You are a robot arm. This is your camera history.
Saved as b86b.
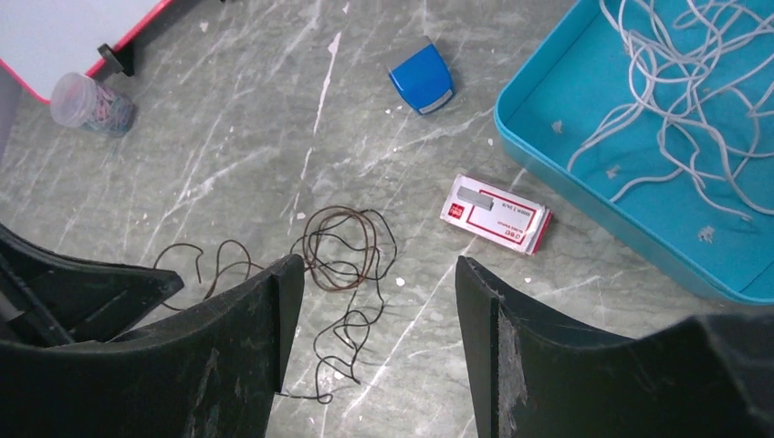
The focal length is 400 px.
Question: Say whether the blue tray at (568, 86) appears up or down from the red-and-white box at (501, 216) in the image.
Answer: up

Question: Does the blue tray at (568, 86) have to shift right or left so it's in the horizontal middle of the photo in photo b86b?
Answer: left

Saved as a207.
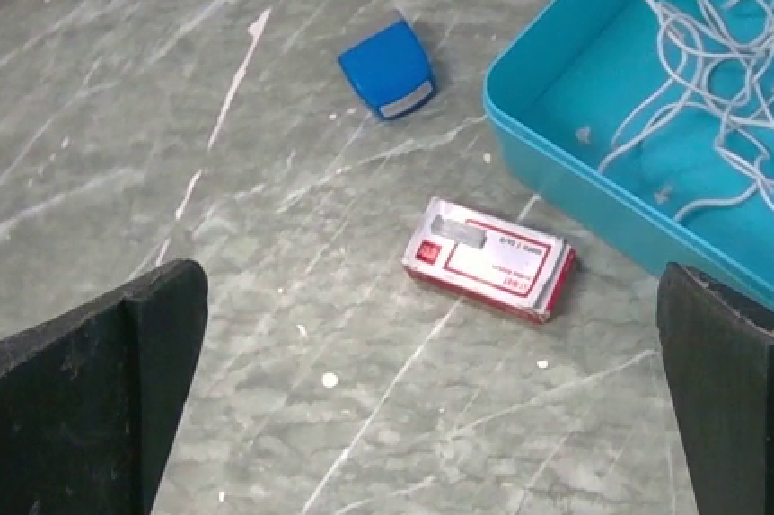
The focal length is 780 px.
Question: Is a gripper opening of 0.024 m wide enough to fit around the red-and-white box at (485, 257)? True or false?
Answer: false

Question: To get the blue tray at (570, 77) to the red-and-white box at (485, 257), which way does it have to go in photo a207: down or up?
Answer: down

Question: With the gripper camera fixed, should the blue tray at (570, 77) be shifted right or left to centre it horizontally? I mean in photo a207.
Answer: left

